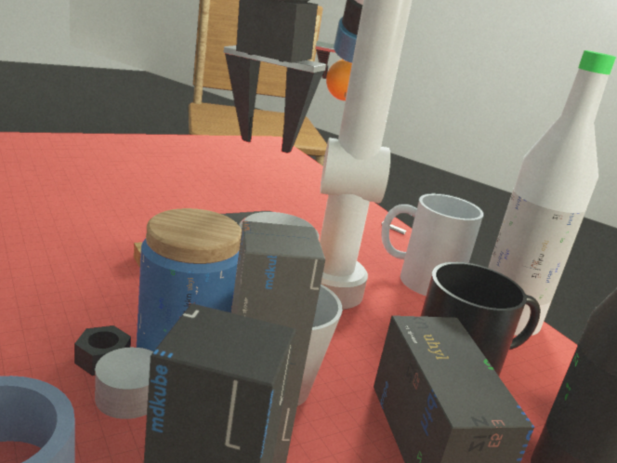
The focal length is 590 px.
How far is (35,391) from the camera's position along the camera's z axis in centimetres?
39.1

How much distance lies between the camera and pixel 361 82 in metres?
0.55

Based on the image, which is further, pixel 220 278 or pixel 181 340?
pixel 220 278

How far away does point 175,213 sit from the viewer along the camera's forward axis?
487 mm

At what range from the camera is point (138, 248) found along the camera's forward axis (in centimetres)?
65.2

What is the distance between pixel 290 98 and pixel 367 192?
11.9cm

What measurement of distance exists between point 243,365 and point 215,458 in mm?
43

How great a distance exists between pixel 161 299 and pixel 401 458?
222 millimetres

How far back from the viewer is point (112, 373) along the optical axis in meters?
0.45

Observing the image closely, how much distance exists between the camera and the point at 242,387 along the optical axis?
0.22 meters

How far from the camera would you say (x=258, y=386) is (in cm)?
21.8

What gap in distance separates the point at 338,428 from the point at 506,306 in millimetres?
208

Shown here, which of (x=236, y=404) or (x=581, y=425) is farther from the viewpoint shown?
(x=581, y=425)

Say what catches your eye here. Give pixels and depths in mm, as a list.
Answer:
- jar [184,269]: 444 mm
- cylinder [123,383]: 439 mm
- box [447,398]: 403 mm

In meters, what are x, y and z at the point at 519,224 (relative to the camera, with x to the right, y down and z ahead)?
(0.221, -0.007, 0.608)

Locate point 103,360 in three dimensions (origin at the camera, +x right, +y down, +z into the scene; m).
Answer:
(-0.158, 0.099, 0.459)

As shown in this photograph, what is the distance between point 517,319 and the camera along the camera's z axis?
0.52 meters
